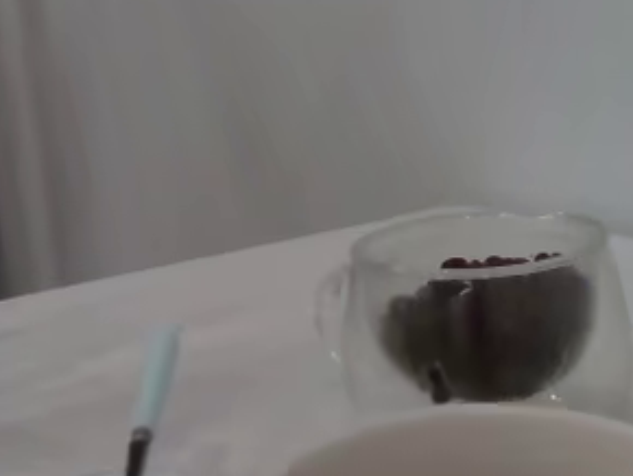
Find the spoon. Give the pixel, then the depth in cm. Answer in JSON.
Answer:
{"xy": [142, 444], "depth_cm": 41.6}

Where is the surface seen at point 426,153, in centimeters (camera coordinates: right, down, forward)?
(6.9, -5.3, 83.5)

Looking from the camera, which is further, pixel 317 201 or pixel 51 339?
pixel 317 201

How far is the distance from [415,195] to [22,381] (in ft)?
1.180

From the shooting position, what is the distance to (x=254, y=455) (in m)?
0.464

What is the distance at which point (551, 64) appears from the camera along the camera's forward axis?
0.728m

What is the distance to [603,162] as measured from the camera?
711mm

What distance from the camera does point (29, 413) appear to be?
523 millimetres

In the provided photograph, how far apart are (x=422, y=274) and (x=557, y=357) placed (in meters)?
0.050

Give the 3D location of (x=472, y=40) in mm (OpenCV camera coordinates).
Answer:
(92, -116, 778)

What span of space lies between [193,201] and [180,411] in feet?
2.040

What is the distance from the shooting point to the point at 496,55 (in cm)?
76.4

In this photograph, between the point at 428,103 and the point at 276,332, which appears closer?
the point at 276,332

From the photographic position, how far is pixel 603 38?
69.3 centimetres

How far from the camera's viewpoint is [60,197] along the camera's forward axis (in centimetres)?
140.0

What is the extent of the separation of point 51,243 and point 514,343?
1090 mm

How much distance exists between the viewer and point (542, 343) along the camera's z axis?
16.73 inches

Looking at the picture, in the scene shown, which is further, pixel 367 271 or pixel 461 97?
pixel 461 97
